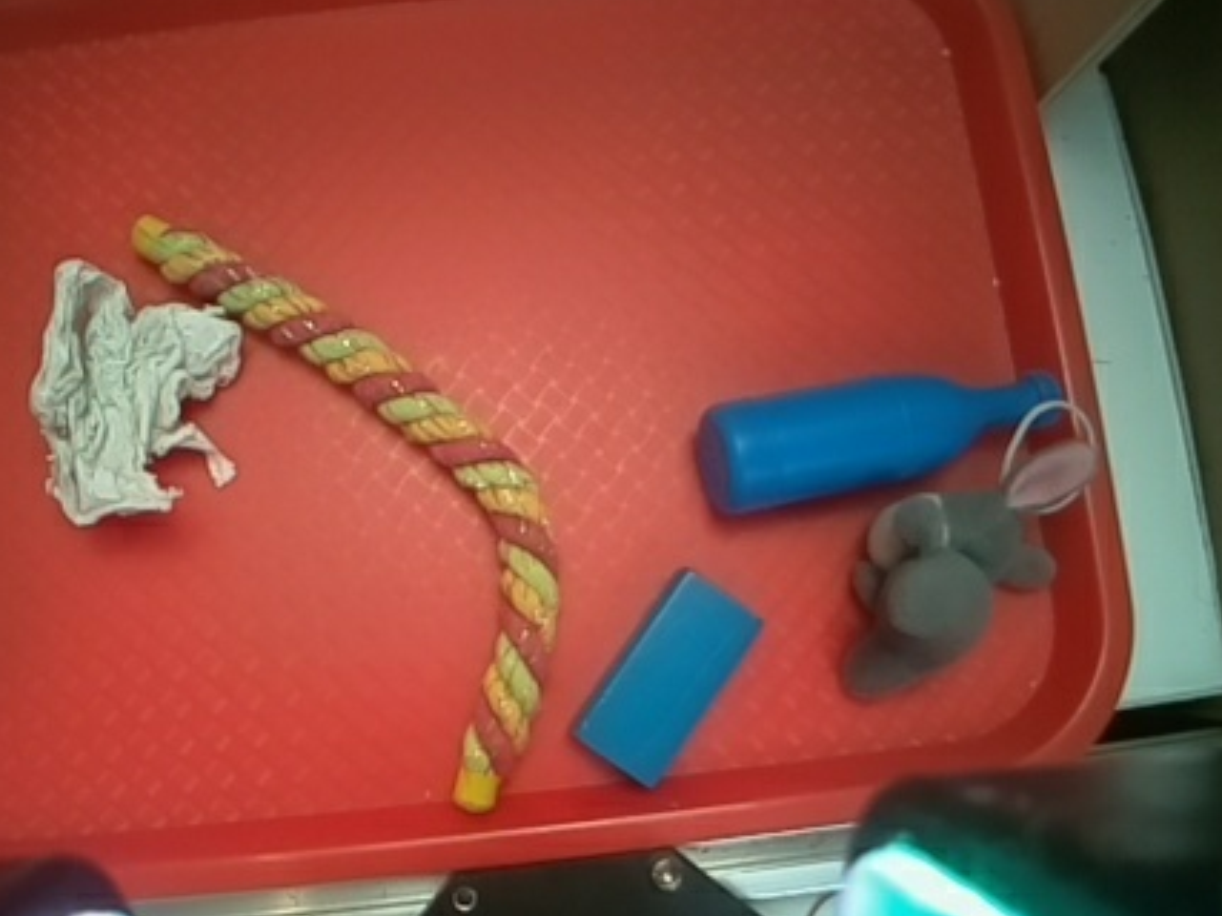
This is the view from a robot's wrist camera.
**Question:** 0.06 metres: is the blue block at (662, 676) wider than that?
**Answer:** no

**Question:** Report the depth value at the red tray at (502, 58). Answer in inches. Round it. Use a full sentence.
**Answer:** The distance from the camera to the red tray at (502, 58) is 12 inches.

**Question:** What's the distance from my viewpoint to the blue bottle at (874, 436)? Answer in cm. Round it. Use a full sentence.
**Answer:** The camera sees the blue bottle at (874, 436) at a depth of 28 centimetres.

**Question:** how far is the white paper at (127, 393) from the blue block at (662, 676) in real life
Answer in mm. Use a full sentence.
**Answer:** distance from the blue block at (662, 676) to the white paper at (127, 393) is roughly 179 millimetres

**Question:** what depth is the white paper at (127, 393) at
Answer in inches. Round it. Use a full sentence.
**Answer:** The white paper at (127, 393) is at a depth of 11 inches.

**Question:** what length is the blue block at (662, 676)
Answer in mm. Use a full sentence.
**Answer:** Physically, the blue block at (662, 676) is about 61 millimetres in length.

